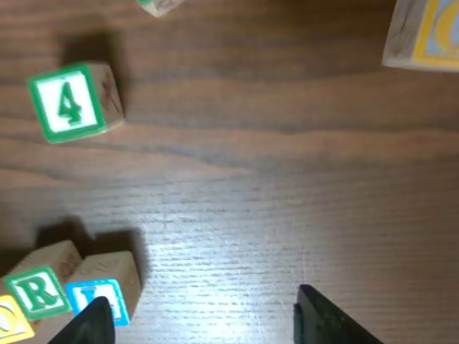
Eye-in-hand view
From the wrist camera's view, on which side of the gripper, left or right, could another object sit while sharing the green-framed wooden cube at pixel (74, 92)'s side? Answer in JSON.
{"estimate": "left"}
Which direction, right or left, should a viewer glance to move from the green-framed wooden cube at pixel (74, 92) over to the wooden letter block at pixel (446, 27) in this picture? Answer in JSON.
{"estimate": "right"}
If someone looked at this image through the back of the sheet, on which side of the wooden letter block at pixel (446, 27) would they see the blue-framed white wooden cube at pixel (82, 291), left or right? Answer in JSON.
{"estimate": "right"}
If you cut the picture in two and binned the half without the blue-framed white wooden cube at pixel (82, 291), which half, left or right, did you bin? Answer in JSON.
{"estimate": "right"}
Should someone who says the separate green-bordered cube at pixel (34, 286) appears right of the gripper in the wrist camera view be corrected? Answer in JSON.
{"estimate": "yes"}
